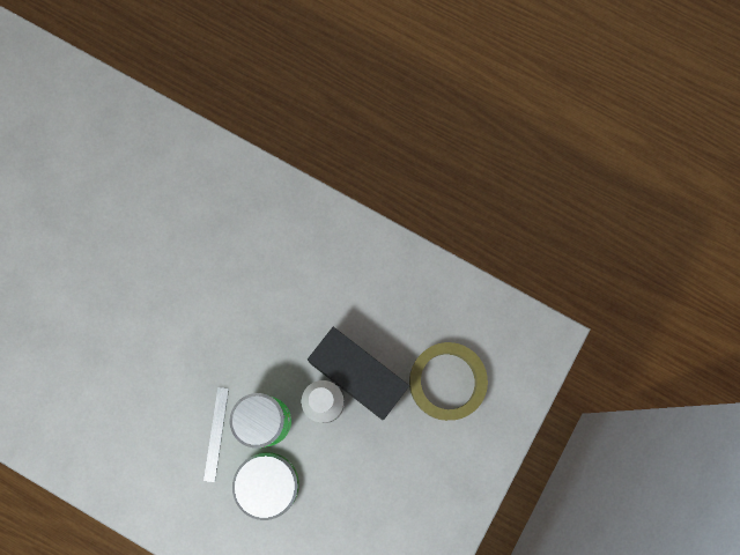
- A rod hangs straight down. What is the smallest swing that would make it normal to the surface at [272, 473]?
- 0 degrees
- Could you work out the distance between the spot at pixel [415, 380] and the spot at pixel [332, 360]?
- 12.6cm
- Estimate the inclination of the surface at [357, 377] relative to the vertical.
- 90 degrees
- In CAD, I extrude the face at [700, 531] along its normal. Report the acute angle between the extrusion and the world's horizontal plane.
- 0 degrees
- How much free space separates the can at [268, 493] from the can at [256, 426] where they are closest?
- 0.8cm
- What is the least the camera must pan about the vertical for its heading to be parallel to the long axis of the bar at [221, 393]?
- 2 degrees
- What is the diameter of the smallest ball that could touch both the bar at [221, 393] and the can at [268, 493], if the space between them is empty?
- 2.8cm
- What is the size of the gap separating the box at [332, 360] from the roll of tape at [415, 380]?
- 0.5cm
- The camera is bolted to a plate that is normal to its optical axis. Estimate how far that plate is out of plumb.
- 79 degrees
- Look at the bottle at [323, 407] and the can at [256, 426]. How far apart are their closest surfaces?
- 2.2cm
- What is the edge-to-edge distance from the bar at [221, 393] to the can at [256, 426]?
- 2.5cm
